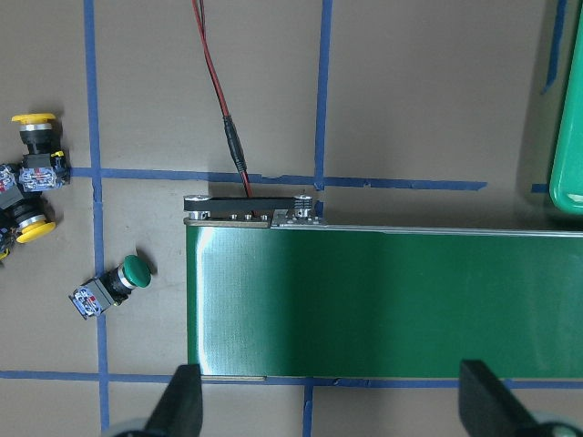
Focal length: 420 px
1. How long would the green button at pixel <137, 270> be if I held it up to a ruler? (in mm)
36 millimeters
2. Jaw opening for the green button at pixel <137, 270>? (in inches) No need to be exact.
1 inch
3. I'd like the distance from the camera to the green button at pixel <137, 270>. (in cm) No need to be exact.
46 centimeters
